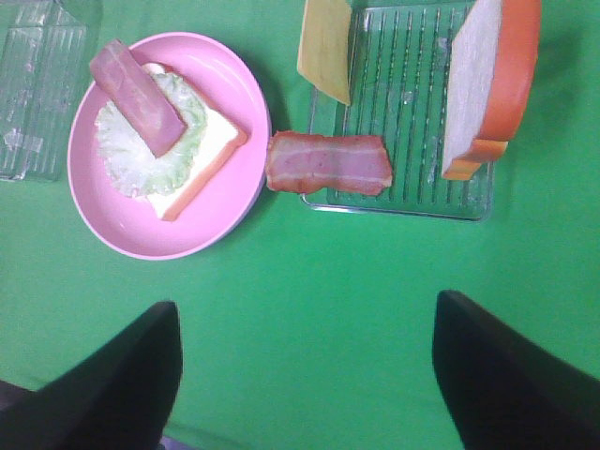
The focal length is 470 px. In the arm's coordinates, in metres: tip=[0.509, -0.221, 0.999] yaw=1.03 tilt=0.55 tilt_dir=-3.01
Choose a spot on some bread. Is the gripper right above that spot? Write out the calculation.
Bread: pixel (494, 46)
Going straight down, the gripper lands at: (412, 267)
Gap right in the image ≈ 0.054 m
Gap up in the image ≈ 0.120 m
Image right, in the arm's axes = (cos(yaw), sin(yaw)) = (cos(1.03), sin(1.03)) = (0.515, 0.857)
Image up, in the arm's axes = (-sin(yaw), cos(yaw)) = (-0.857, 0.515)
Move = gap right * image right + gap up * image up = 0.054 * (0.515, 0.857) + 0.120 * (-0.857, 0.515) = (-0.075, 0.108) m
New position = tip + move = (0.509, -0.221) + (-0.075, 0.108) = (0.434, -0.113) m
Distance to move = sqrt((-0.075)^2 + 0.108^2) = 0.131 m
Lined up (within 0.02 m)? 0.131 >= 0.02, so no
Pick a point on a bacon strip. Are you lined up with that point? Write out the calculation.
Bacon strip: pixel (305, 163)
Going straight down, the gripper lands at: (412, 267)
Gap right in the image ≈ -0.071 m
Gap up in the image ≈ 0.077 m
Image right, in the arm's axes = (cos(yaw), sin(yaw)) = (cos(1.03), sin(1.03)) = (0.515, 0.857)
Image up, in the arm's axes = (-sin(yaw), cos(yaw)) = (-0.857, 0.515)
Move = gap right * image right + gap up * image up = -0.071 * (0.515, 0.857) + 0.077 * (-0.857, 0.515) = (-0.103, -0.021) m
New position = tip + move = (0.509, -0.221) + (-0.103, -0.021) = (0.406, -0.242) m
Distance to move = sqrt((-0.103)^2 + (-0.021)^2) = 0.105 m
Lined up (within 0.02 m)? 0.105 >= 0.02, so no
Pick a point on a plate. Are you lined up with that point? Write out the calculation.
Plate: pixel (126, 224)
Going straight down, the gripper lands at: (412, 267)
Gap right in the image ≈ -0.261 m
Gap up in the image ≈ 0.034 m
Image right, in the arm's axes = (cos(yaw), sin(yaw)) = (cos(1.03), sin(1.03)) = (0.515, 0.857)
Image up, in the arm's axes = (-sin(yaw), cos(yaw)) = (-0.857, 0.515)
Move = gap right * image right + gap up * image up = -0.261 * (0.515, 0.857) + 0.034 * (-0.857, 0.515) = (-0.164, -0.206) m
New position = tip + move = (0.509, -0.221) + (-0.164, -0.206) = (0.345, -0.427) m
Distance to move = sqrt((-0.164)^2 + (-0.206)^2) = 0.263 m
Lined up (within 0.02 m)? 0.263 >= 0.02, so no
